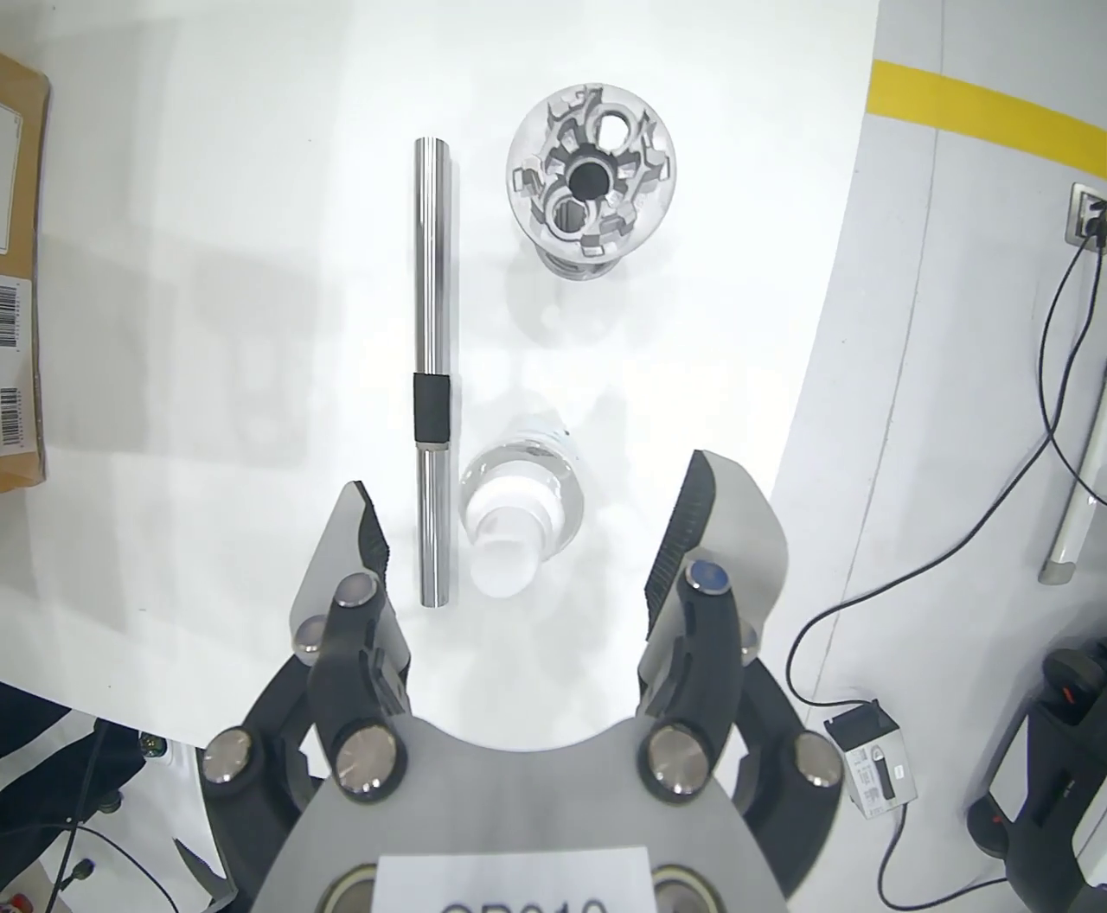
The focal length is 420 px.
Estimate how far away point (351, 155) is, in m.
0.198
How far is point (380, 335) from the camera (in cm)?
21.5
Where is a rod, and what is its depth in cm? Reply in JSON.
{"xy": [432, 153], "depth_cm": 18.6}
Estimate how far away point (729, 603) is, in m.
0.080
